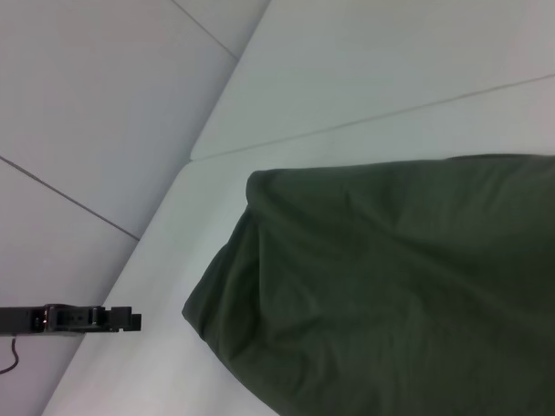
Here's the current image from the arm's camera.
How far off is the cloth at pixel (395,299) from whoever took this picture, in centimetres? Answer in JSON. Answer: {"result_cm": 42.8}
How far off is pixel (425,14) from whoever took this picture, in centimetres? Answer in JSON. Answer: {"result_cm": 62.9}
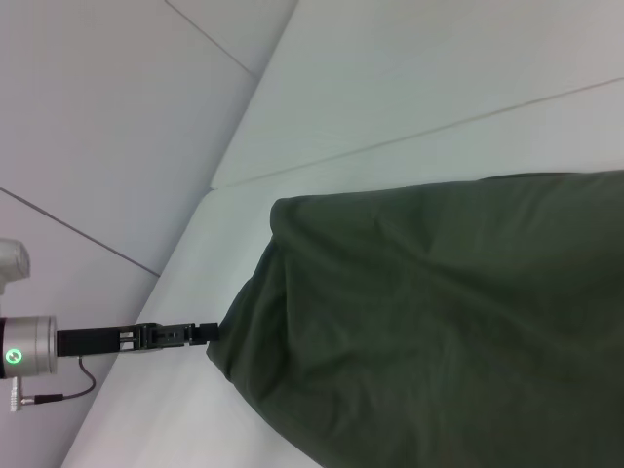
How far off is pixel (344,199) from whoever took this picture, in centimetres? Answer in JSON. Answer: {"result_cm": 54.0}
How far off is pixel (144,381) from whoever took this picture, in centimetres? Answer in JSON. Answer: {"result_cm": 77.4}
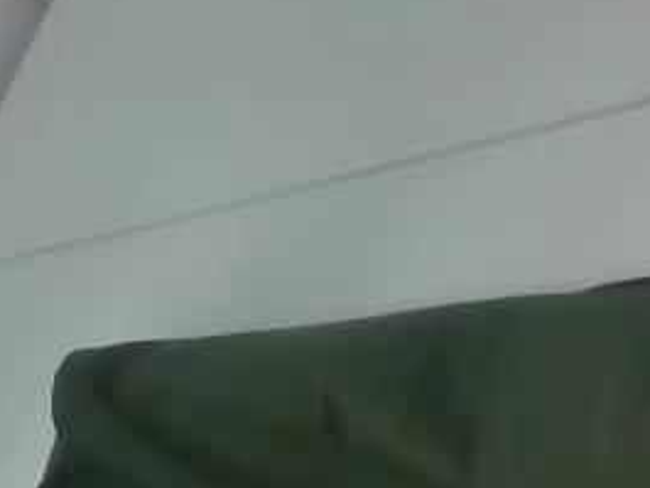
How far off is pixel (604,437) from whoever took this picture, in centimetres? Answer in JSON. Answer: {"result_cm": 40.9}
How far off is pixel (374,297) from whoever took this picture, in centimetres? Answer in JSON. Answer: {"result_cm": 57.0}
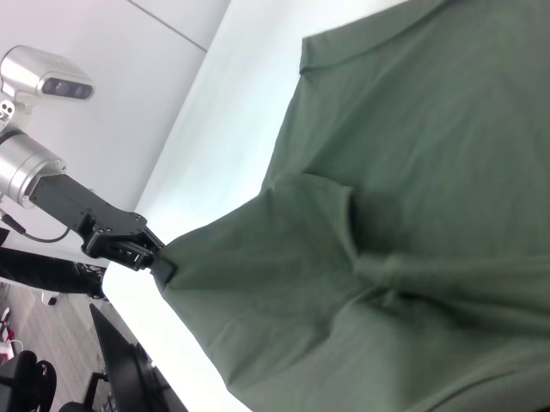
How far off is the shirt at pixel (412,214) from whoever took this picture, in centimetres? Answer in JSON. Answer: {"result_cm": 44.3}
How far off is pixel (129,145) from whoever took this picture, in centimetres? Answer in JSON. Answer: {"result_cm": 88.2}
